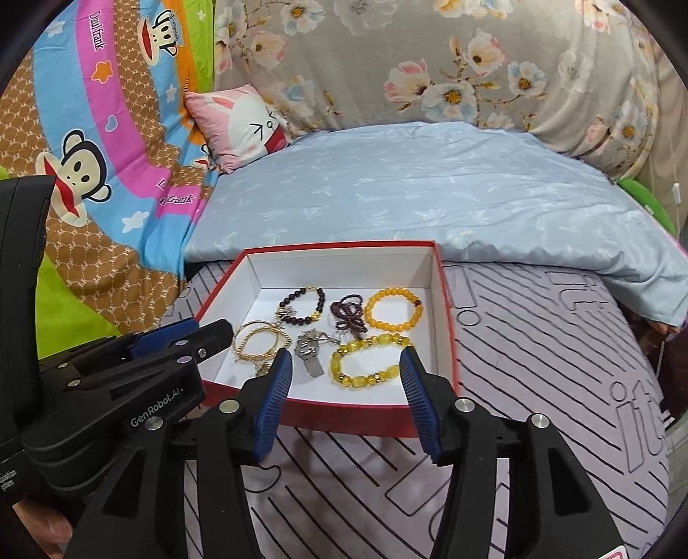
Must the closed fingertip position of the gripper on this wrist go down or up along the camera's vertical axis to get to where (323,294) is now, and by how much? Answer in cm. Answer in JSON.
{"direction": "up", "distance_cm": 3.0}

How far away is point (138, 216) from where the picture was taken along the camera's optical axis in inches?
15.87

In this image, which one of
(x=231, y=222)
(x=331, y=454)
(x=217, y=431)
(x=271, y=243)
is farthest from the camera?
(x=231, y=222)

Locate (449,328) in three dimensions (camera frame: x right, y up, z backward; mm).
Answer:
(77, -29, -186)

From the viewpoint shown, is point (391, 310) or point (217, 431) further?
point (391, 310)

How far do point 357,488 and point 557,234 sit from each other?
42.6 centimetres

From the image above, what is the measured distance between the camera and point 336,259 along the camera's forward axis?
0.306 m

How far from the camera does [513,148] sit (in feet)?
2.254

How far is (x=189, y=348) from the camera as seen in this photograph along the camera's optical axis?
0.373 feet

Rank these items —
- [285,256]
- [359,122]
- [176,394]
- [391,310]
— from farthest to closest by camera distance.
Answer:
[359,122]
[285,256]
[391,310]
[176,394]

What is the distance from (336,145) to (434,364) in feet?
2.677

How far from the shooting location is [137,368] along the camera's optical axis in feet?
0.259

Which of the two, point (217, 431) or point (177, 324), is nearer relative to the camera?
point (217, 431)

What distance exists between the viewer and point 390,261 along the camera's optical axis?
0.295 meters

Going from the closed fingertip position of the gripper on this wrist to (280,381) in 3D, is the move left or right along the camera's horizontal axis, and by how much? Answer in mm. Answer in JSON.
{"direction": "left", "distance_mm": 26}

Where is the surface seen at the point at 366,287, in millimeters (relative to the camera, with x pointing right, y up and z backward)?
(26, 2, -324)

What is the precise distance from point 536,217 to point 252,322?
0.460m

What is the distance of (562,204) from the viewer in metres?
0.384

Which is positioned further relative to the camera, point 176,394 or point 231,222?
point 231,222

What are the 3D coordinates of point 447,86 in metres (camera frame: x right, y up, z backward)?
(0.382, 0.758, -0.725)

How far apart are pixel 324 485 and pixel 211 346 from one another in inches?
5.32

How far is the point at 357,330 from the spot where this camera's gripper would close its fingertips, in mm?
143

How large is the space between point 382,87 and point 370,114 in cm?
13.2

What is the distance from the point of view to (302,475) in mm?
172

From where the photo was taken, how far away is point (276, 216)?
17.10 inches

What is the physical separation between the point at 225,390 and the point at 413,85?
1.075 m

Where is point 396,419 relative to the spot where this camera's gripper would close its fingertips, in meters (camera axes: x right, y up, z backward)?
(0.032, -0.048, -0.027)
